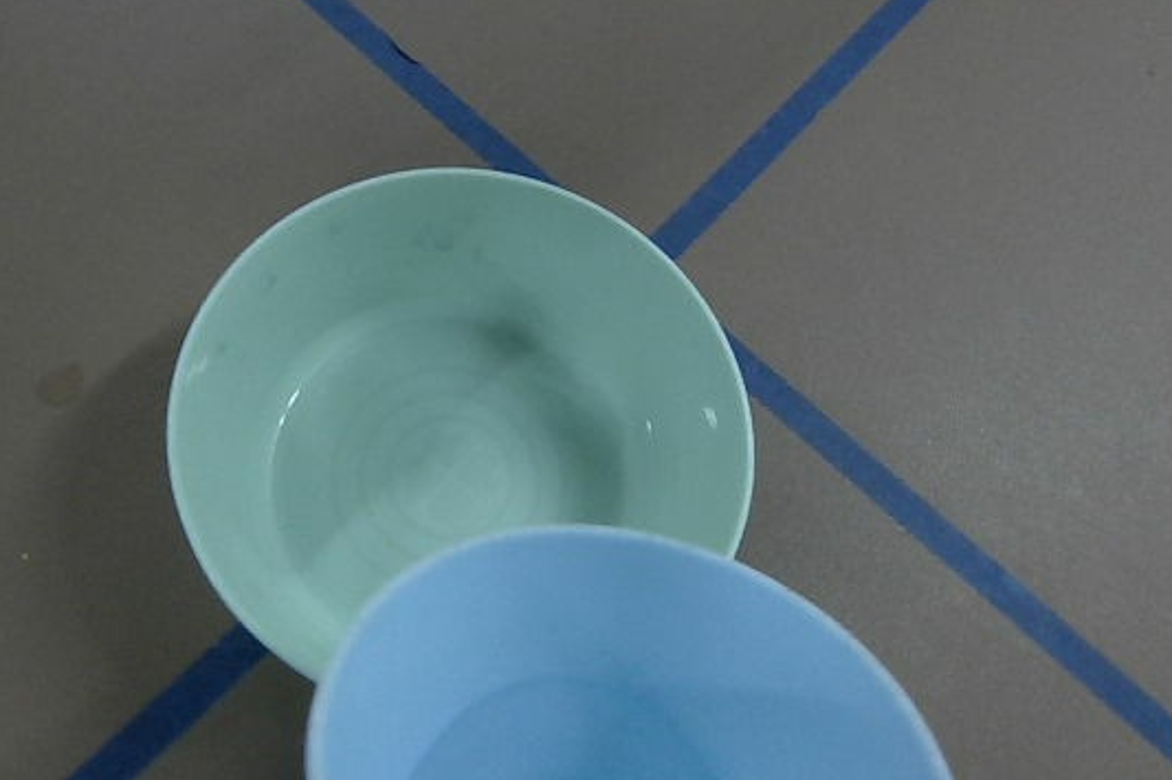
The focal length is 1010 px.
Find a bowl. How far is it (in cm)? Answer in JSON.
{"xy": [440, 359], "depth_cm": 25.6}
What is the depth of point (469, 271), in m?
0.251
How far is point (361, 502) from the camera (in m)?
0.241
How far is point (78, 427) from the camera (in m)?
0.242
